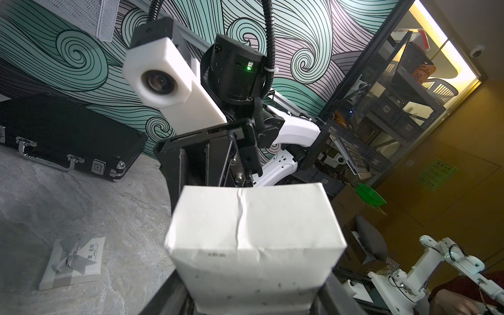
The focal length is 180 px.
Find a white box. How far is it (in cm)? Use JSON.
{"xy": [256, 244], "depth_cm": 6.6}
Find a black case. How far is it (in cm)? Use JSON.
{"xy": [62, 131], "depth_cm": 44.3}
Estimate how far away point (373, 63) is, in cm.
61.6
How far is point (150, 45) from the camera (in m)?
0.097
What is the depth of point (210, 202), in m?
0.078
